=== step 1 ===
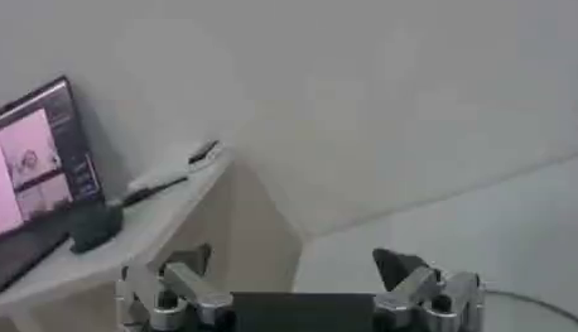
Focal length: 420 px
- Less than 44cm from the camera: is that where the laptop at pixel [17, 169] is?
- No.
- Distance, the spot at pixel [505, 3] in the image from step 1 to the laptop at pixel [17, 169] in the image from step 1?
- 86.0cm.
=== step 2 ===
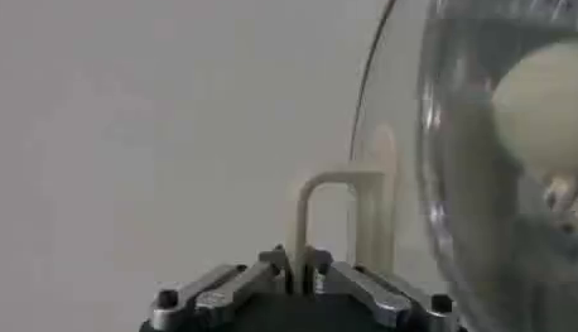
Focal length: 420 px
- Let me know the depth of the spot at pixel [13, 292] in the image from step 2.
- 49.1cm.
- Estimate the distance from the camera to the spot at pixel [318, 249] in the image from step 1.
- 69.9cm.
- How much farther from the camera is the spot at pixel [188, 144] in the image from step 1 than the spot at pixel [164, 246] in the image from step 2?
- 24.5cm.
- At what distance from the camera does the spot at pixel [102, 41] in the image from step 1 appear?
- 69.8cm.
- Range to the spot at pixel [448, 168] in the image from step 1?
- 66.4cm.
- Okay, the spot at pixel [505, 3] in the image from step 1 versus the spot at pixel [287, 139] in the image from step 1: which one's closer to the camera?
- The spot at pixel [505, 3] in the image from step 1.
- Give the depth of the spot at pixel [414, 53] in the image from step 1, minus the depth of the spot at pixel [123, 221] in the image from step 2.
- 13.5cm.
